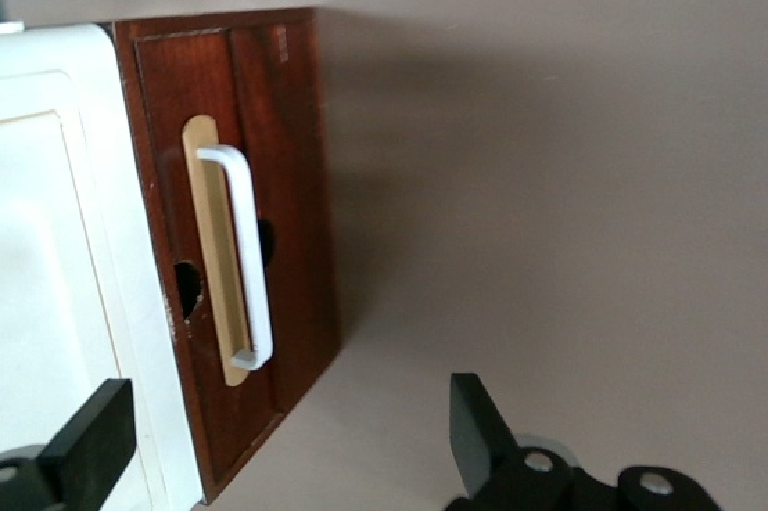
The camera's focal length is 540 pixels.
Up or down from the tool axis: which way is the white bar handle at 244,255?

It's down in the gripper's frame.

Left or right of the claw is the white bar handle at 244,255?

My answer: left.

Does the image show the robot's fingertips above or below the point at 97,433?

In the image, the robot's fingertips are above the point at 97,433.

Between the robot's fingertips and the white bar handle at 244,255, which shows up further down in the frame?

In the frame, the robot's fingertips appear further down.

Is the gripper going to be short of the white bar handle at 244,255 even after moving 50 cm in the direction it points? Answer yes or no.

No

